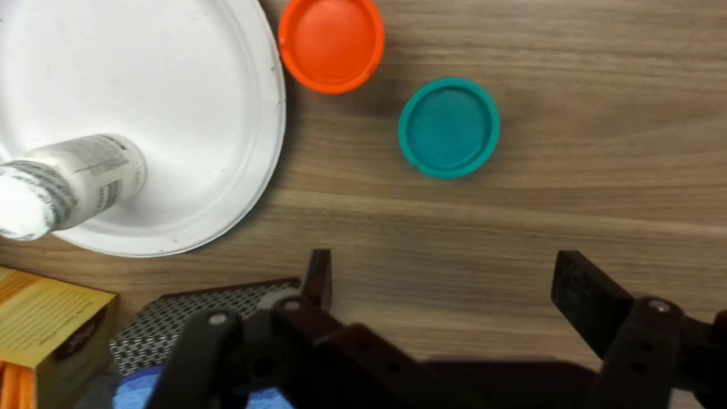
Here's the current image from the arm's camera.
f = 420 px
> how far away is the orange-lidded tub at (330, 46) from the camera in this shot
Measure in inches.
That's 8.0 inches.
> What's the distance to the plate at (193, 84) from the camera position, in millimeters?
Roughly 263 millimeters.
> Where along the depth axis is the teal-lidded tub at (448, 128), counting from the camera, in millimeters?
Roughly 215 millimeters from the viewpoint.
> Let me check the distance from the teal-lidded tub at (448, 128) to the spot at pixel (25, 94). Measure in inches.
Straight line: 10.8 inches.
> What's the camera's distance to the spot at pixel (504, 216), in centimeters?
28.1 centimeters or so.
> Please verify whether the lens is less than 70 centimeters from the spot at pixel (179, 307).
yes
